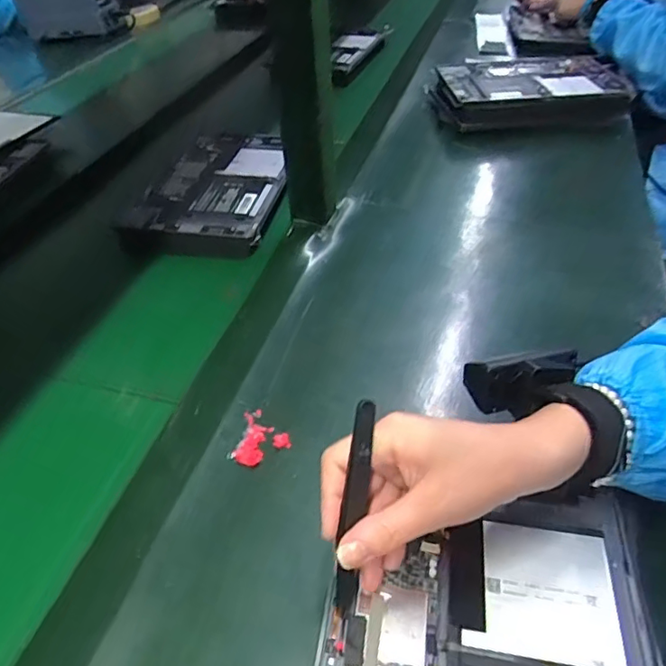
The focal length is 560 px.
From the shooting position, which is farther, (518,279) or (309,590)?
(518,279)

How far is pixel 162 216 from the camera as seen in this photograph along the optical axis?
0.640 m

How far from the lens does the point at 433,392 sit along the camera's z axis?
1.493 ft

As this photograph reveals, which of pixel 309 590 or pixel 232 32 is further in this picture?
pixel 232 32

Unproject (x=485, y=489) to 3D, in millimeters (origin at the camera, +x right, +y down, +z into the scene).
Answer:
(76, 78, 277)

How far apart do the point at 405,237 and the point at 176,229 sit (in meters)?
0.255

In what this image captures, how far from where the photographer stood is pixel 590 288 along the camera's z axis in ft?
1.845

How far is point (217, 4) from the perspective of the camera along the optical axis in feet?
4.590

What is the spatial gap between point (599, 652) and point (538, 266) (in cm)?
38.7

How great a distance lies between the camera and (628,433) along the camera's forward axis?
306 millimetres

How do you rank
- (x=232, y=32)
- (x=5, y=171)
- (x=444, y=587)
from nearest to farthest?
(x=444, y=587), (x=5, y=171), (x=232, y=32)

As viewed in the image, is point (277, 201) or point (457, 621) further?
point (277, 201)

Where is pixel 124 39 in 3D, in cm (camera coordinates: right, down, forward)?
(-52.1, -73.3, 138.6)

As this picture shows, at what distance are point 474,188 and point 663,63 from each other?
496mm

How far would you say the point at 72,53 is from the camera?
139.6 cm

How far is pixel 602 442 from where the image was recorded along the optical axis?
0.303 meters

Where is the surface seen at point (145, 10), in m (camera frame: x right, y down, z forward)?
(-0.468, -0.806, 1.389)

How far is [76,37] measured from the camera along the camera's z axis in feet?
4.432

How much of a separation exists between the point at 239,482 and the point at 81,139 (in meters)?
1.554

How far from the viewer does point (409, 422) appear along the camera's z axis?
11.22 inches

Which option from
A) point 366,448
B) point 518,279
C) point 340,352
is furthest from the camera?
point 518,279

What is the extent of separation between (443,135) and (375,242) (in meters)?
0.280

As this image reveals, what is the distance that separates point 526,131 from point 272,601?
723 millimetres
